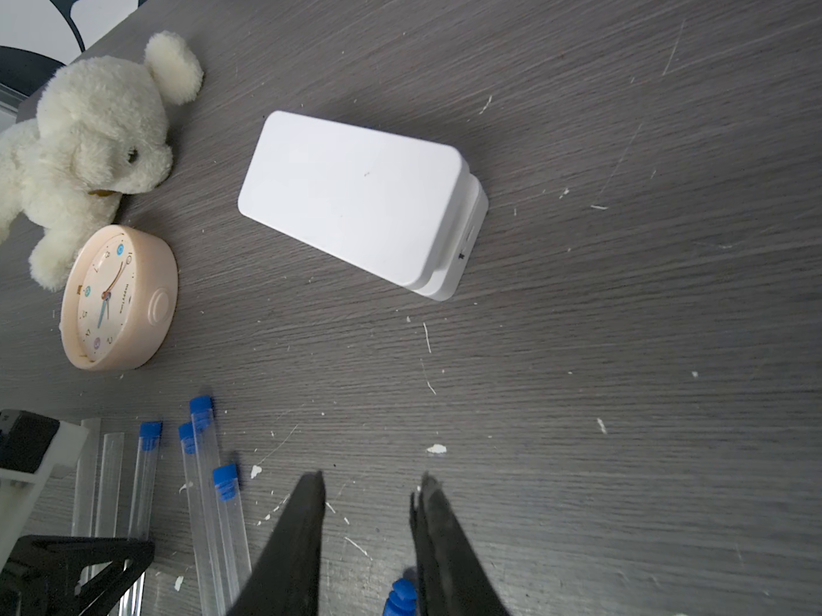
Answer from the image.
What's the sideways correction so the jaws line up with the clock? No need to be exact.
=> Left: 23 cm.
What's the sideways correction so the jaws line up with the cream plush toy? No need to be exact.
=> Left: 26 cm.
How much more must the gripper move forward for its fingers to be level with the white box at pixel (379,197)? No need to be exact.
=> 13 cm.
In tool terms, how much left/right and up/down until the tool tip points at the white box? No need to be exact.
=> Left: 0 cm, then up: 3 cm.
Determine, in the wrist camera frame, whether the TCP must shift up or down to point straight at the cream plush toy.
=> Up.
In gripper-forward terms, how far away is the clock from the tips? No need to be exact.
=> 23 cm.
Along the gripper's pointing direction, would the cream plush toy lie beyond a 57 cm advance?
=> No.
